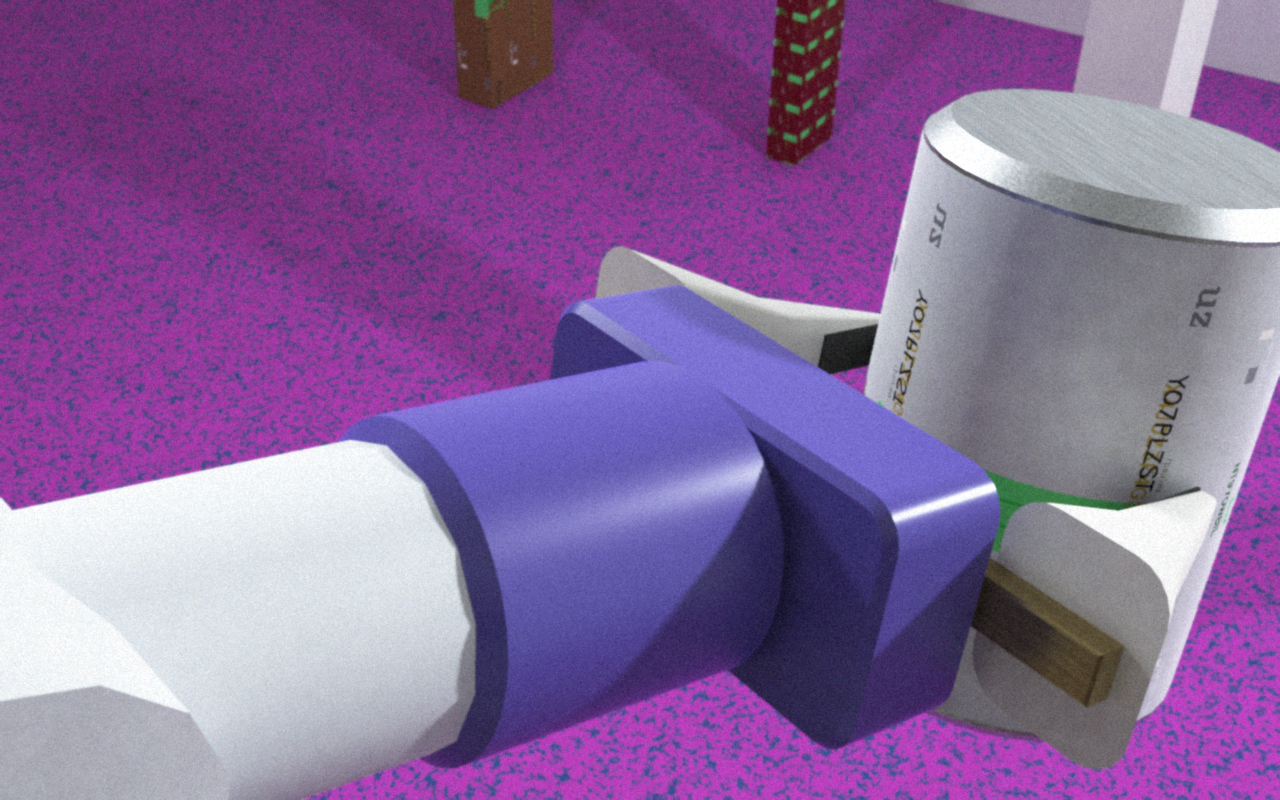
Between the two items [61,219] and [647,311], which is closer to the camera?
[647,311]

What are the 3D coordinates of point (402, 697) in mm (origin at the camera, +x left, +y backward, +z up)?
(30, -209, -38)

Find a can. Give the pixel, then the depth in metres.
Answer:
[1085,318], 0.275 metres

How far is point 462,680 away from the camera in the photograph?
8.45 inches

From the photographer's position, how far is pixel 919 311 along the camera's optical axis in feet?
0.975

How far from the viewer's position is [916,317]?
0.979ft

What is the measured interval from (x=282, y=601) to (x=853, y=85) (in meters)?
2.765

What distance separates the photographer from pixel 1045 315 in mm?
277

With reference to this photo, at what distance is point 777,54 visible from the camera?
254.1 cm

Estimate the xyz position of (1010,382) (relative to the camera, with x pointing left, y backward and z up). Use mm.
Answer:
(-64, -284, 3)

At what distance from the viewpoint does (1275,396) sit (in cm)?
216.8

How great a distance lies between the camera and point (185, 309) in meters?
2.285

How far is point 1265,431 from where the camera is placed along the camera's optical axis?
2107 mm

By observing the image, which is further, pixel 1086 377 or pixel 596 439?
pixel 1086 377

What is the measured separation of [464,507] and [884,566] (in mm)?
61

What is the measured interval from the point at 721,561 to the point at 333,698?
0.061 m

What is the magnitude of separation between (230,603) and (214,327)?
212.9 cm

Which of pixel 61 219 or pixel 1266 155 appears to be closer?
pixel 1266 155
